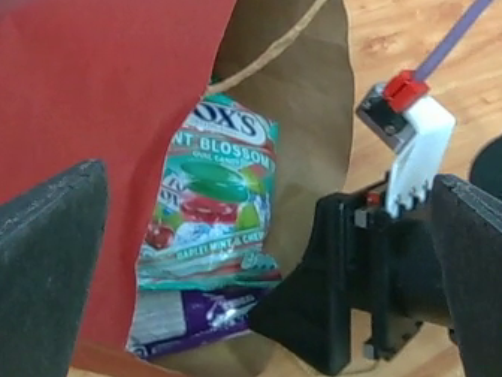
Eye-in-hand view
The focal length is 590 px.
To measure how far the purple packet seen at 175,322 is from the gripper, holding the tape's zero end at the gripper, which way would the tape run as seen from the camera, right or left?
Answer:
left
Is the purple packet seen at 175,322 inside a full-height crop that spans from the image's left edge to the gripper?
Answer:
yes
